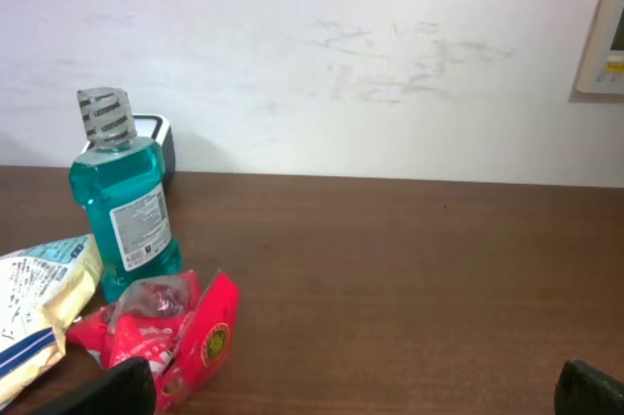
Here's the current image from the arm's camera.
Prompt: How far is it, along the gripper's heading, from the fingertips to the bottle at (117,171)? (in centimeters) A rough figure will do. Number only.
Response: 22

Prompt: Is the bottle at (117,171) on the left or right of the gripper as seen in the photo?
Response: left

